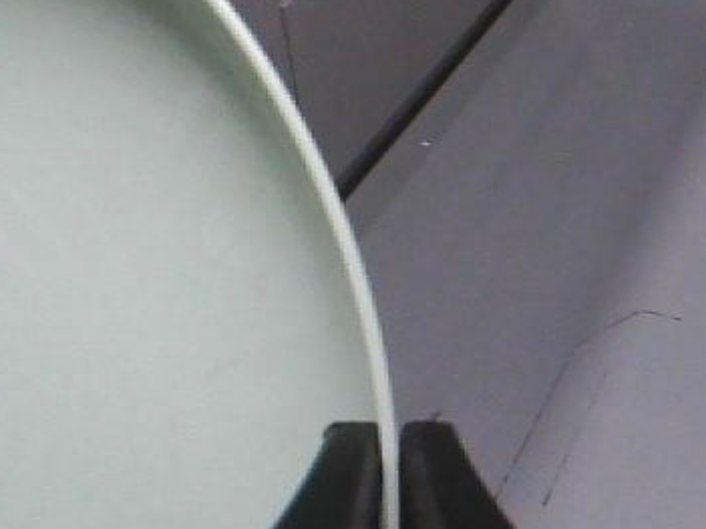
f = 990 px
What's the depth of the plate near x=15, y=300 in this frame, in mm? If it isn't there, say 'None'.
148 millimetres from the camera.
